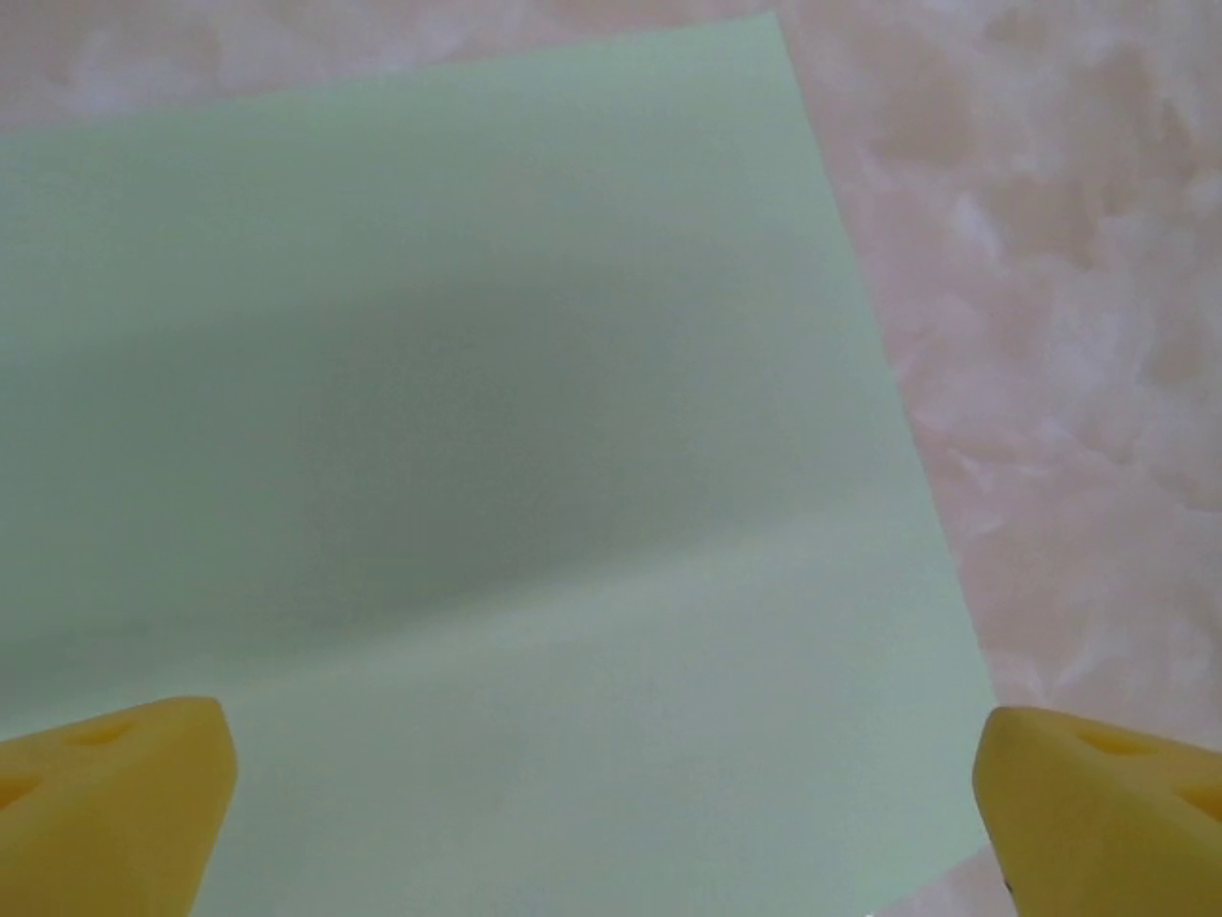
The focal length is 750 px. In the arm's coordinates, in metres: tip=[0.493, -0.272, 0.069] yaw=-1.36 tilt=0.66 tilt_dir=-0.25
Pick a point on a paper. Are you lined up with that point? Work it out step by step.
Paper: at (451, 415)
Spot straight below the gripper: (525, 686)
Error right in the image ~ -0.014 m
Error up in the image ~ 0.048 m
Image right, in the arm's axes = (cos(yaw), sin(yaw)) = (cos(-1.36), sin(-1.36)) = (0.209, -0.978)
Image up, in the arm's axes = (-sin(yaw), cos(yaw)) = (0.978, 0.209)
Move = error right * image right + error up * image up = -0.014 * (0.209, -0.978) + 0.048 * (0.978, 0.209) = (0.044, 0.024) m
New position = tip + move = (0.493, -0.272) + (0.044, 0.024) = (0.537, -0.248) m
Distance to move = sqrt(0.044**2 + 0.024**2) = 0.050 m
Lined up (within 0.02 m)? 0.050 >= 0.02, so no
